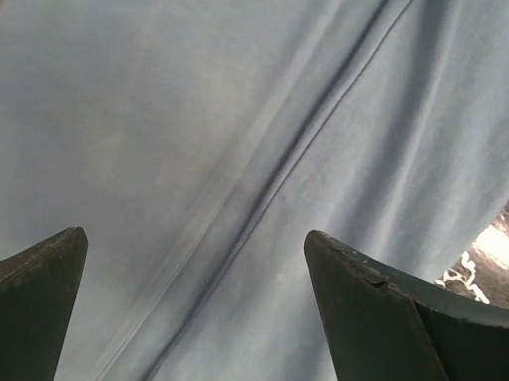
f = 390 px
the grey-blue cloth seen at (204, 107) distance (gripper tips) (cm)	6
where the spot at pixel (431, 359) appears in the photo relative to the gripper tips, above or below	below
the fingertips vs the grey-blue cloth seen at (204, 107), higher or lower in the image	lower
